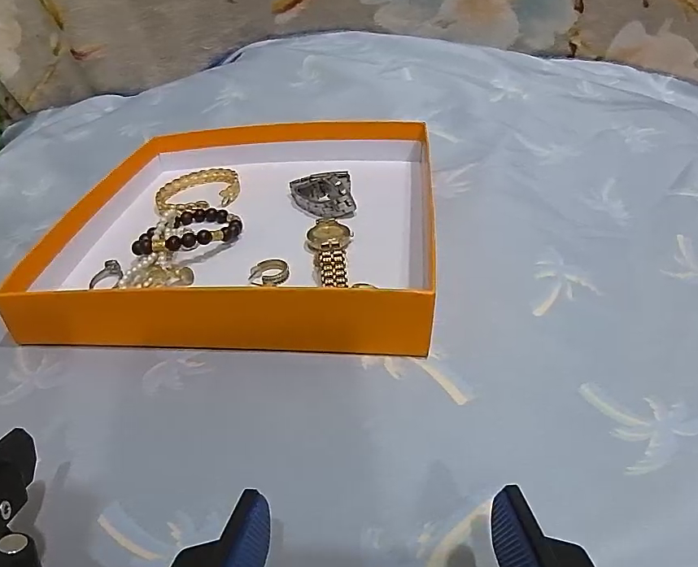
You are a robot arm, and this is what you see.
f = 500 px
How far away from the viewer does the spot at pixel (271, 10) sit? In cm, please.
48.9

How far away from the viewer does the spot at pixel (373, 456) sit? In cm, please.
15.7

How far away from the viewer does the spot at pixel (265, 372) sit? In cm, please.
19.1

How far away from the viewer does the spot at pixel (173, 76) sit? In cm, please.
54.1

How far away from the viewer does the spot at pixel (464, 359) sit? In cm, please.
19.3

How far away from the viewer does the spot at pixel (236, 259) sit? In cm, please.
26.3

